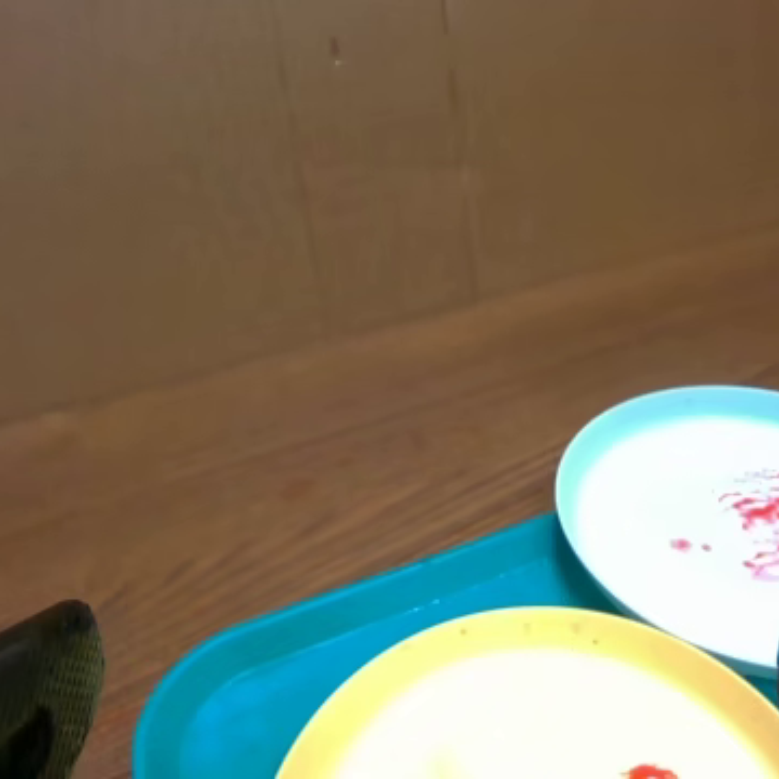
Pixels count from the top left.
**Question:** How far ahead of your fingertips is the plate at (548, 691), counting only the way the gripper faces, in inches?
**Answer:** ~5.1 in

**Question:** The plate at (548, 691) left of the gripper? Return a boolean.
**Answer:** False

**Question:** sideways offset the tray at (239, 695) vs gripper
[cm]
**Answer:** Left: 8.7 cm

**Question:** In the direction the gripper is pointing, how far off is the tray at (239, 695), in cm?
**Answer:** ~14.2 cm

